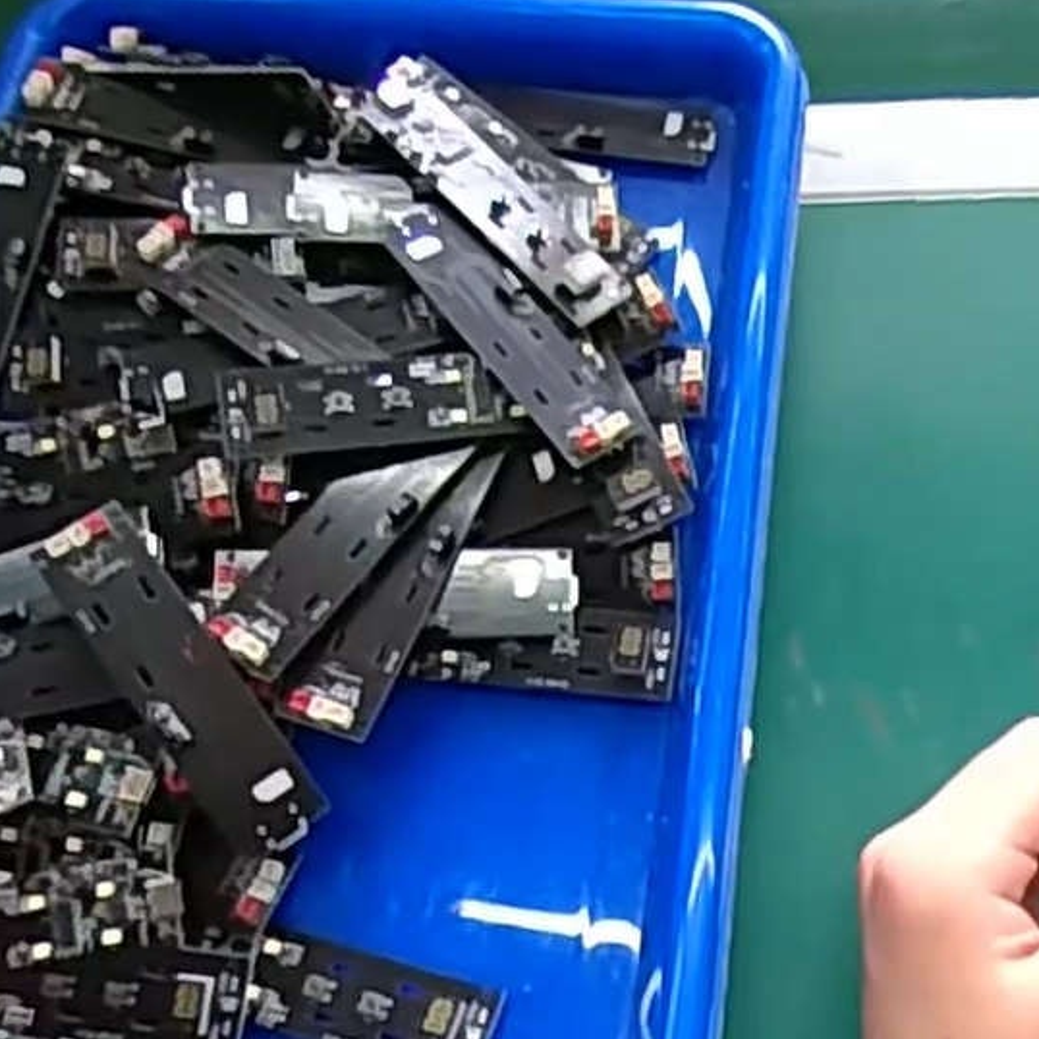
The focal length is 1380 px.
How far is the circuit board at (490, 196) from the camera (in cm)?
39.8
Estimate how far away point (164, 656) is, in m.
0.331
